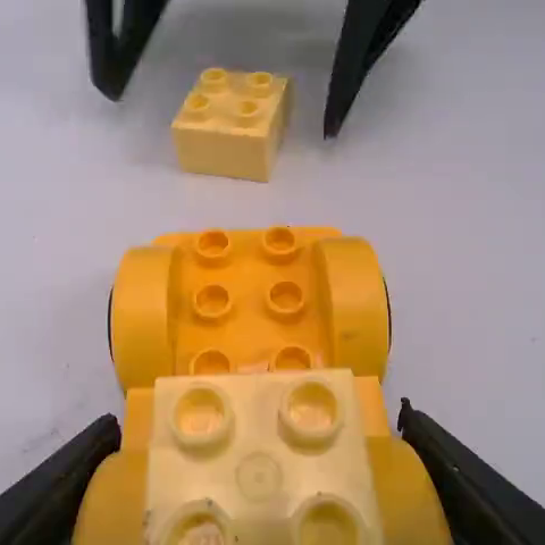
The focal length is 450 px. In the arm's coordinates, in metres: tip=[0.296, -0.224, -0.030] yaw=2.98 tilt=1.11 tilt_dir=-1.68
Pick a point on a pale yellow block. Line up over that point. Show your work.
Pale yellow block: at (261, 455)
Where the gripper would land: (262, 437)
Gap right in the picture ≈ 0.003 m
Gap up in the picture ≈ -0.012 m
Picture right, in the arm's axes = (cos(yaw), sin(yaw)) = (cos(2.98), sin(2.98)) = (-0.987, 0.161)
Picture up, in the arm's axes = (-sin(yaw), cos(yaw)) = (-0.161, -0.987)
Move = gap right × picture right + gap up × picture up = 0.003 × (-0.987, 0.161) + (-0.012) × (-0.161, -0.987) = (-0.001, 0.012) m
New position = tip + move = (0.296, -0.224) + (-0.001, 0.012) = (0.295, -0.212) m
Length of the move = √((-0.001)² + 0.012²) = 0.012 m
Lined up already (within 0.02 m)? 0.012 < 0.02, so yes
